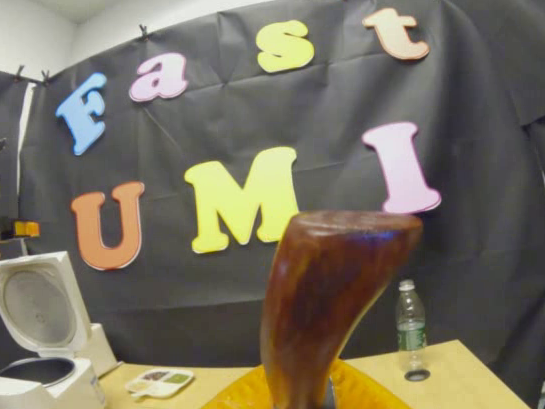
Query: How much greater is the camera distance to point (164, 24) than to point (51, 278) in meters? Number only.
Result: 0.705
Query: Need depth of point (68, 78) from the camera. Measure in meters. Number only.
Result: 1.042
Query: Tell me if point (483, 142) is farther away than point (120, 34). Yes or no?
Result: no
